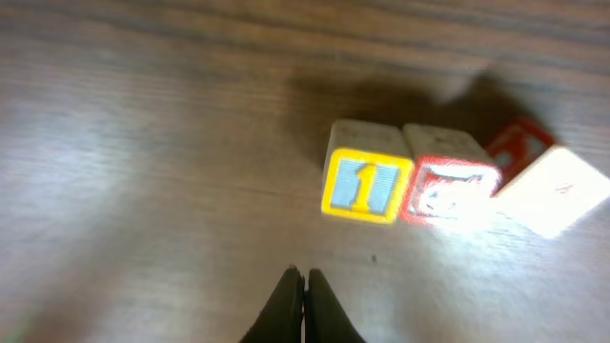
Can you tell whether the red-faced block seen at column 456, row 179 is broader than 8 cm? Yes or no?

No

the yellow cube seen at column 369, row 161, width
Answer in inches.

1.3 in

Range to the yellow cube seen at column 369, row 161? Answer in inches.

4.5 in

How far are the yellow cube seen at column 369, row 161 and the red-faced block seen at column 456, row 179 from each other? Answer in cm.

3.3 cm

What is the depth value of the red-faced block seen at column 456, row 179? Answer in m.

0.114 m

